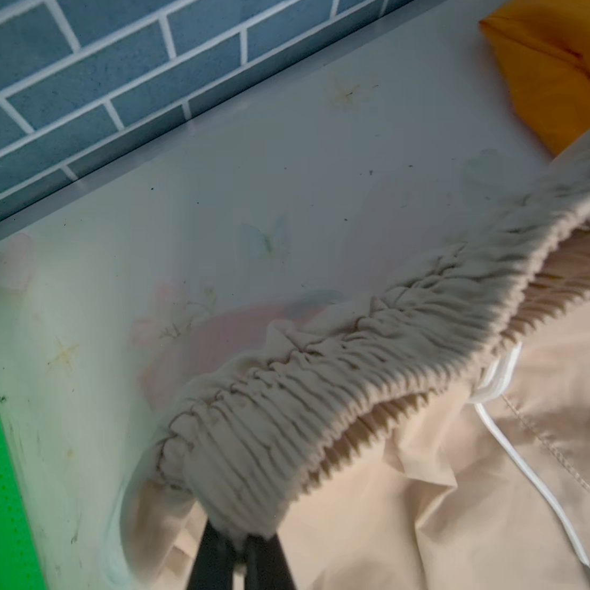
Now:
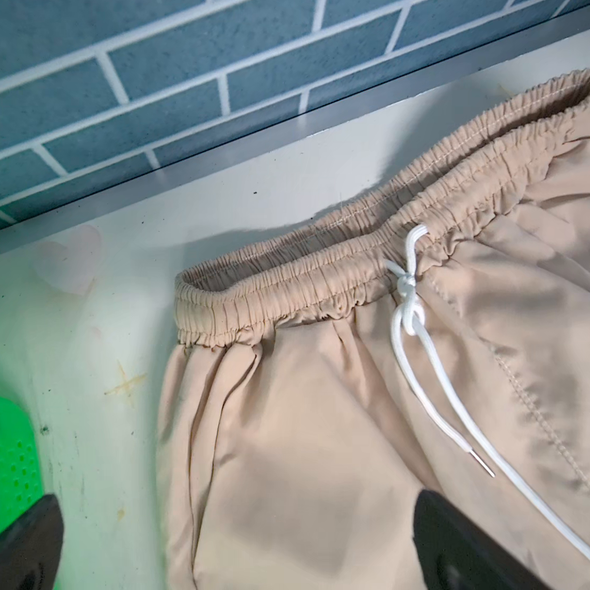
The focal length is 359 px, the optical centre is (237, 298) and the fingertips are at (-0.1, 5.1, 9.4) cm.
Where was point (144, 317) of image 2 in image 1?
[73, 299]
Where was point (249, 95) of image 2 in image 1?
[136, 112]
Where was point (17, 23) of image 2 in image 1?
out of view
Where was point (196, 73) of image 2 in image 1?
[84, 102]
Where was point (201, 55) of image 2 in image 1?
[83, 89]
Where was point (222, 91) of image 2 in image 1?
[111, 113]
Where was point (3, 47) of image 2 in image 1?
out of view
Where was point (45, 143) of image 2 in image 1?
out of view
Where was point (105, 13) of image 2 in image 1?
out of view
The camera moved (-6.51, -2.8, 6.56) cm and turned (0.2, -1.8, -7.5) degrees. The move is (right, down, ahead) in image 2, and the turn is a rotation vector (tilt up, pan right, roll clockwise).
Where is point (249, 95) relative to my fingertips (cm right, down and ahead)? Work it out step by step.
Same point in image 1: (136, 112)
Lens distortion: small
Corrected for the turn = (136, 112) rotated by (-0.2, 1.8, 7.5) degrees = (173, 104)
Shift in x = 173 - 249 = -76 px
Pixels from centre = 173 - 237 = -64 px
Depth = (focal length · move right - pixels from centre · move ahead) / shift = (359 · (-6.51) - (-64) · 6.56) / (-76) = (-2337.09 - (-419.84)) / (-76) = -1917.25 / (-76) = 25.2 cm
Right of the camera ≈ 0.9 cm
Down from the camera ≈ -13.3 cm
Offset = (right, down, depth) - fingertips = (0.9, -13.3, 25.2) - (-0.1, 5.1, 9.4) = (1.0, -18.4, 15.8) cm
Between the fingers? no
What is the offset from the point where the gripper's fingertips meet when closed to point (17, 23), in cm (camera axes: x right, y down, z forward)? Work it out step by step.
Same point in image 1: out of view, so can't triangulate
Depth by eye ≈ 15.8 cm
Right of the camera ≈ -9.6 cm
Down from the camera ≈ -11.4 cm
Offset = (right, down, depth) - fingertips = (-9.6, -11.4, 15.8) - (-0.1, 5.1, 9.4) = (-9.5, -16.5, 6.4) cm
Between the fingers? no
